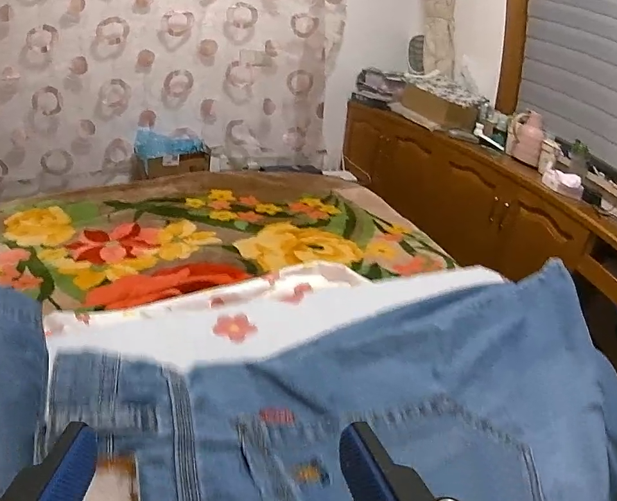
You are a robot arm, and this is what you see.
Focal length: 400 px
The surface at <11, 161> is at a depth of 138.1 centimetres.
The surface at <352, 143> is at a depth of 209.6 centimetres.
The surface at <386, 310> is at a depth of 32.9 centimetres.
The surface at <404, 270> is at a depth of 95.5 centimetres.
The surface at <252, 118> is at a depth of 185.6 centimetres.
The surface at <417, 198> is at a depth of 174.0 centimetres.
